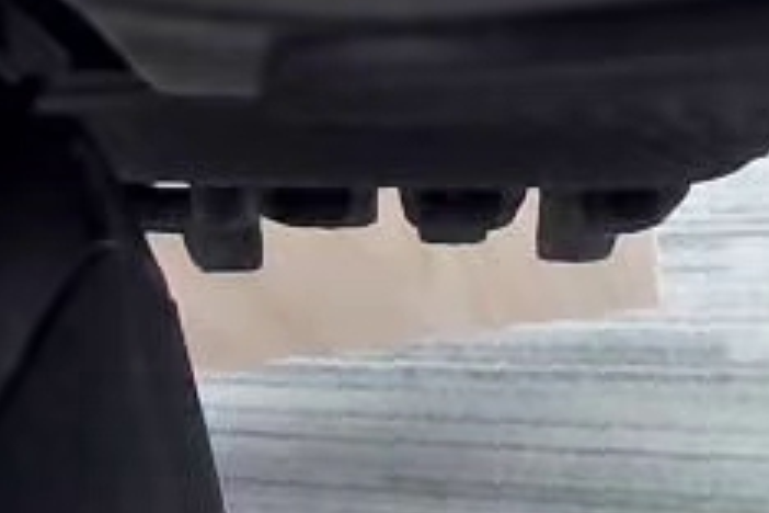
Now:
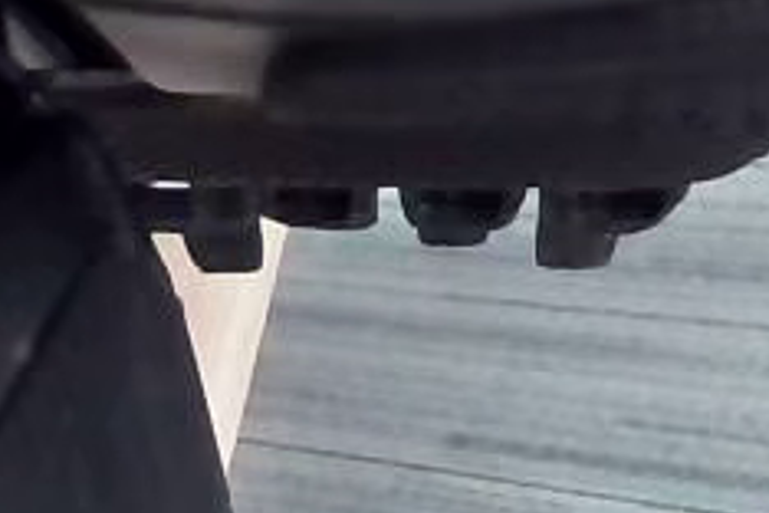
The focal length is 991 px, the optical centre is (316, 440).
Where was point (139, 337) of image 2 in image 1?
on the gripper
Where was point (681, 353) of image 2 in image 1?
out of view
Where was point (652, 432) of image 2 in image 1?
out of view
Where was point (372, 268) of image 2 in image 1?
hidden
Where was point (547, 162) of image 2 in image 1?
on the gripper
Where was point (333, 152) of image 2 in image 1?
on the gripper
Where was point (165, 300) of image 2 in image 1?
on the gripper
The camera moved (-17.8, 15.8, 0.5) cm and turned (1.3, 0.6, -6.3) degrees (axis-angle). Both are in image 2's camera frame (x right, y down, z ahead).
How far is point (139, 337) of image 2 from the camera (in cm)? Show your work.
Match in image 1: it moves with the camera, so can't triangulate
Depth by eye ≈ 6.3 cm
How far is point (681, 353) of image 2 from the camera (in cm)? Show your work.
Match in image 1: out of view, so can't triangulate
Depth by eye ≈ 59.3 cm
